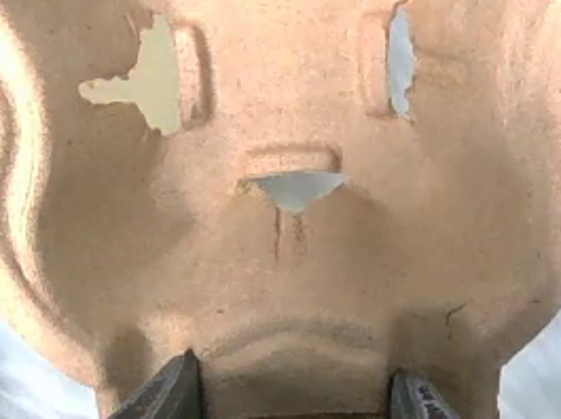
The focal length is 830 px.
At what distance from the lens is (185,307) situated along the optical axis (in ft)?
0.47

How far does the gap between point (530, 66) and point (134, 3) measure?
2.55 inches

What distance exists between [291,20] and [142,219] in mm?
43

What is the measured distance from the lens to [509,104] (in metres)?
0.13

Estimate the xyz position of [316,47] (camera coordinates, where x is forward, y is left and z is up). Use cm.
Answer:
(14.6, -0.6, 2.8)

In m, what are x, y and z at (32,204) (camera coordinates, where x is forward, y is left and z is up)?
(0.129, 0.037, 0.001)

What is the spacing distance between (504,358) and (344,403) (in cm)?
2.9

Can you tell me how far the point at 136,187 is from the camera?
0.15 m

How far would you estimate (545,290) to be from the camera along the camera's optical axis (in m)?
0.13

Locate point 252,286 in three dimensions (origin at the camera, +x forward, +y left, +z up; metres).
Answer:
(0.143, 0.005, -0.013)

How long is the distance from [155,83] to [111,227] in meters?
0.03

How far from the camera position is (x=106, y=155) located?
141mm

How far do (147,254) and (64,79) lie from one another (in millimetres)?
34

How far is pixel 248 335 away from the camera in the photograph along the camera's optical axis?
0.14 meters

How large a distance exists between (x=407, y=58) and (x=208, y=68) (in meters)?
0.04

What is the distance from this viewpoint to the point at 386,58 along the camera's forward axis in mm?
145

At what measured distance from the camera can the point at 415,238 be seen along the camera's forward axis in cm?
14.6

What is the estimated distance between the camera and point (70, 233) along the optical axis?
0.14 meters
